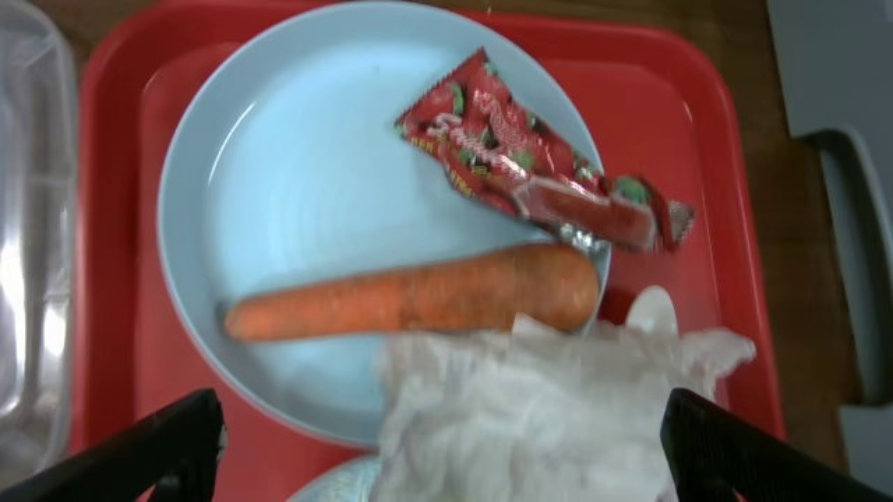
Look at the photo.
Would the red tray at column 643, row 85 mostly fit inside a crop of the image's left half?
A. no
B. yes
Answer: A. no
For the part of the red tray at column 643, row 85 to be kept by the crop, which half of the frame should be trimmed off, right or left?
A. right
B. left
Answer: B. left
